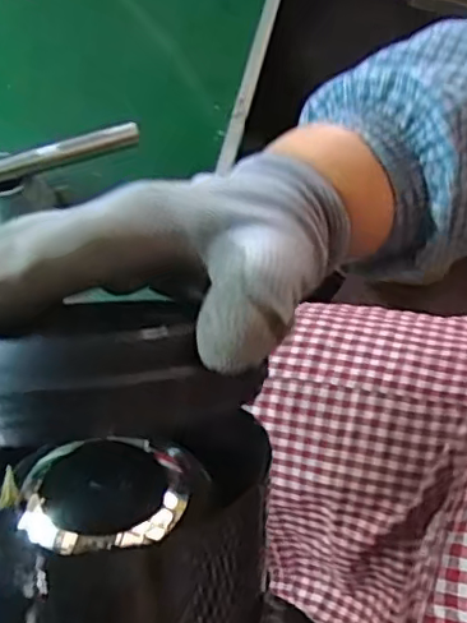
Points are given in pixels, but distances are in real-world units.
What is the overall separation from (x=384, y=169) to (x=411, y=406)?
8.42 inches

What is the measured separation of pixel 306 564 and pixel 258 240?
376 mm

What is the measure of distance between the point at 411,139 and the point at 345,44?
2.092 ft

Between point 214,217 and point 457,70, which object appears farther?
point 457,70

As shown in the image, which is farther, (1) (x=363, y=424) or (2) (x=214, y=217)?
(1) (x=363, y=424)

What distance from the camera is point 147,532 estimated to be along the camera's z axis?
28.5cm

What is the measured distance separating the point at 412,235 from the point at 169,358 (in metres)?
0.157

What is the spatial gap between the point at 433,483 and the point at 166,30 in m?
0.480

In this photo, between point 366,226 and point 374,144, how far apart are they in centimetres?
3.4

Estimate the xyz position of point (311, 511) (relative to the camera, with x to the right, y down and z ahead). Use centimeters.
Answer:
(5.5, 13.9, 50.1)

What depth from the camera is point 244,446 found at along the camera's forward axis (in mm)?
304

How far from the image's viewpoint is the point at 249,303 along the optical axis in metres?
0.221

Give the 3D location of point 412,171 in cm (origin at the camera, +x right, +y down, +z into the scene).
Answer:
(7.7, -6.0, 31.1)

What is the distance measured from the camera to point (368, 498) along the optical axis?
47.8 cm

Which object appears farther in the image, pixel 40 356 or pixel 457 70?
pixel 457 70

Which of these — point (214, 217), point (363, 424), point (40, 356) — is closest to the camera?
point (40, 356)

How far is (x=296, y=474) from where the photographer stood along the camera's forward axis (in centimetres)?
49.3

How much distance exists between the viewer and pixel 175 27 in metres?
0.693

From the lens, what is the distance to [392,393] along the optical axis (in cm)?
47.7

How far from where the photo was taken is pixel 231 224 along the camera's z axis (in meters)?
0.253

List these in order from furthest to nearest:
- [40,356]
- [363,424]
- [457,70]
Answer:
[363,424], [457,70], [40,356]

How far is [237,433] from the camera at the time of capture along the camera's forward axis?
0.994 feet

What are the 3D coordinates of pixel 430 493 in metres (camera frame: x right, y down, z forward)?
(0.124, 0.115, 0.451)
